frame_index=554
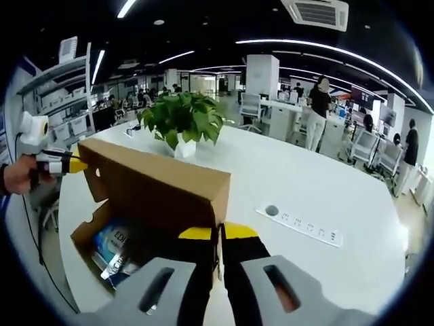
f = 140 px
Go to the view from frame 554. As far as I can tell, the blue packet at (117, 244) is 0.22 meters from the camera.
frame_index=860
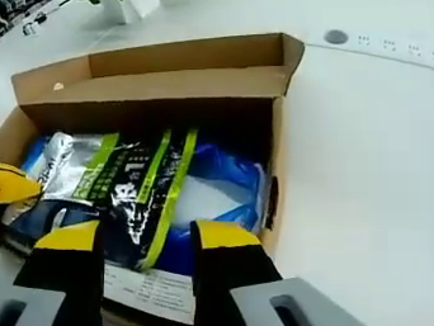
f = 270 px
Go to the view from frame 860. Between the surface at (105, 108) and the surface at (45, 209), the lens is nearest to the surface at (45, 209).
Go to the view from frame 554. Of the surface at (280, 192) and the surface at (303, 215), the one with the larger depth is the surface at (280, 192).
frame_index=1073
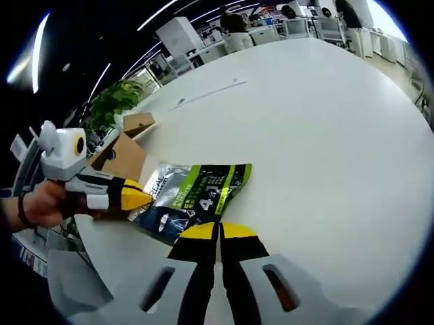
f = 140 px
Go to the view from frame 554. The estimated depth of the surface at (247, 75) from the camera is 4.74 meters.
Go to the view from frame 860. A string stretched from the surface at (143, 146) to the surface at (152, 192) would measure 0.05 meters.
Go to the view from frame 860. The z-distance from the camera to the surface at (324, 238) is 0.20 meters.
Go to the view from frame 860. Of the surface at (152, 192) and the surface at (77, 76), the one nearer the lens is the surface at (152, 192).
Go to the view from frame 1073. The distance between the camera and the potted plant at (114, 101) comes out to 0.54 meters.
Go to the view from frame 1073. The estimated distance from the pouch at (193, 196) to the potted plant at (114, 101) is 0.70 meters.
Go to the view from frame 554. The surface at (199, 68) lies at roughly 5.43 meters from the camera.
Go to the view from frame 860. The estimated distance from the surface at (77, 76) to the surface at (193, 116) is 0.25 meters.
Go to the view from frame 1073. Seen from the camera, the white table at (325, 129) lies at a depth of 0.15 meters.
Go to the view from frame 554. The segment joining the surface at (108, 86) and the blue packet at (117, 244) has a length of 6.64 meters.
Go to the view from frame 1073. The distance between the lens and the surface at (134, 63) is 4.30 meters.
